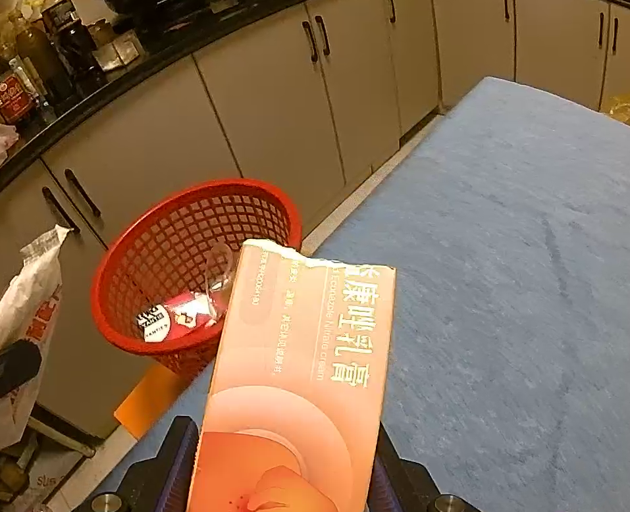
the orange cream box at (294, 426) observed depth ... 9.5 cm.
the basket at (189, 236) observed depth ... 44.2 cm.
the blue table at (578, 328) observed depth ... 24.0 cm.
the point at (421, 81) observed depth ... 156.8 cm.
the point at (563, 464) observed depth ... 18.2 cm.
